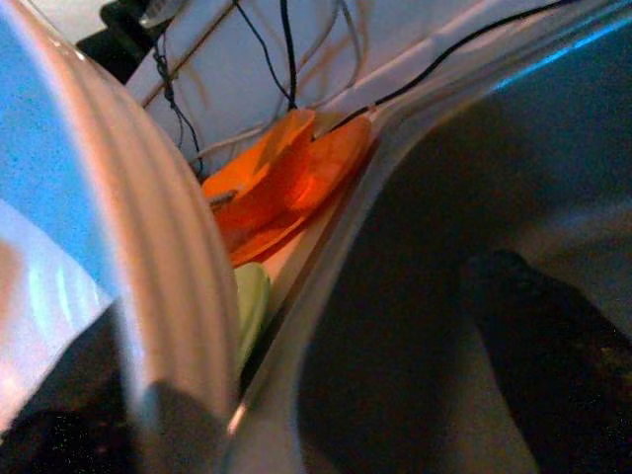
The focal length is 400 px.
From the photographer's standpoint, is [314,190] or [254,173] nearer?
[314,190]

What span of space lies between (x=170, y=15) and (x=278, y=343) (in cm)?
42.2

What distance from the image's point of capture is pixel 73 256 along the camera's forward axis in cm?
13.5

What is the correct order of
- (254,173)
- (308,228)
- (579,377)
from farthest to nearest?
(254,173)
(308,228)
(579,377)

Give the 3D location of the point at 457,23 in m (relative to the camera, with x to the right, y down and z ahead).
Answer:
(0.138, -0.201, 0.380)

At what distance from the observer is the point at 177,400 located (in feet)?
0.200

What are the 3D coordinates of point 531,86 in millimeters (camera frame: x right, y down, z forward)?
(167, -111, 302)

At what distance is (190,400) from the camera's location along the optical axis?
6.3cm

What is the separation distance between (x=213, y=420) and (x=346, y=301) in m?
0.200

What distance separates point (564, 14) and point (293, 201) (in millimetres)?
279

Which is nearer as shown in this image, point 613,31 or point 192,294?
point 192,294

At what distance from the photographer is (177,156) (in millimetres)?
81

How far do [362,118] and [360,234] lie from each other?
0.518 feet

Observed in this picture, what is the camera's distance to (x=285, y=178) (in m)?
0.372

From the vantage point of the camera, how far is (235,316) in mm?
84

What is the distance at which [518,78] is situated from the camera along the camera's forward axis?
304mm

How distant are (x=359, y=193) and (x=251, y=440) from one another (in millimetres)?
206

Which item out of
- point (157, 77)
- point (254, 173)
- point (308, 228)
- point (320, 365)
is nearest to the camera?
point (320, 365)

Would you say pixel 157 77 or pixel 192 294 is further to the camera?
pixel 157 77

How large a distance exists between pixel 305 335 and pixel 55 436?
0.630 feet

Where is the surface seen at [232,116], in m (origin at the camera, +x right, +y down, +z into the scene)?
(-0.122, -0.167, 0.577)

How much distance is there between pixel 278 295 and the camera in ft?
0.949

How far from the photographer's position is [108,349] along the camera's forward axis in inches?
2.46
